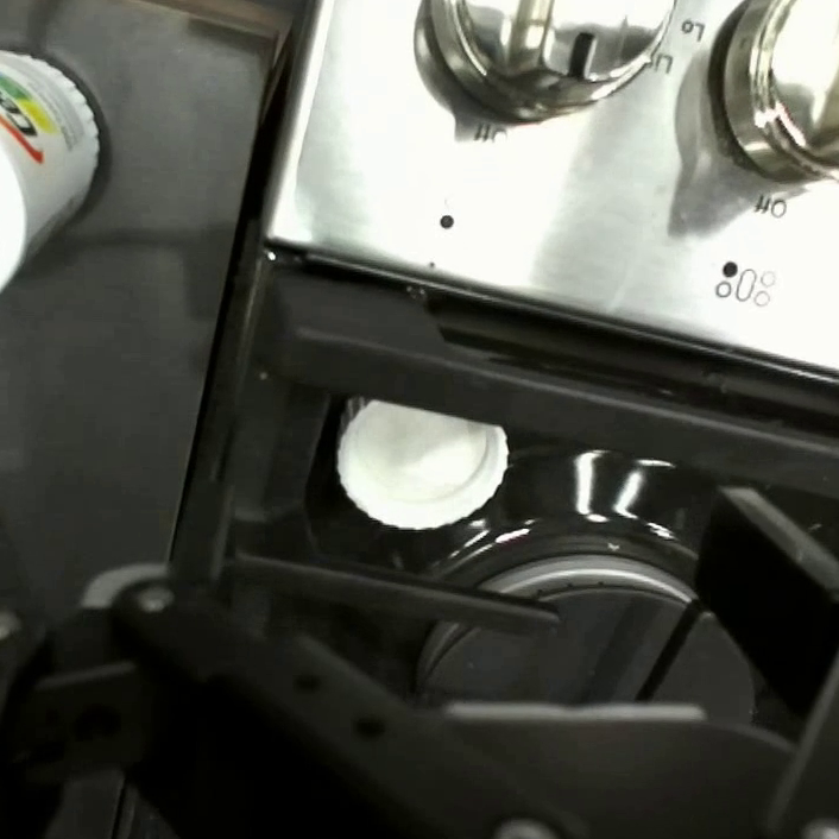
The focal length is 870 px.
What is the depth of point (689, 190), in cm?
20.8
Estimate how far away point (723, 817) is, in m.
0.082
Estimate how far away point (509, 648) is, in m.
0.283
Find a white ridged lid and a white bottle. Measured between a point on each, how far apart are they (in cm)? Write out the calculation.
White ridged lid: pixel (422, 468), depth ~ 25.9 cm
White bottle: pixel (32, 156), depth ~ 20.5 cm
Difference across the image ~ 12.4 cm
Depth difference = 25.9 - 20.5 = 5.4 cm
Total distance = sqrt(difference across the image**2 + depth difference**2) = sqrt(12.4**2 + 5.4**2) = 13.5 cm
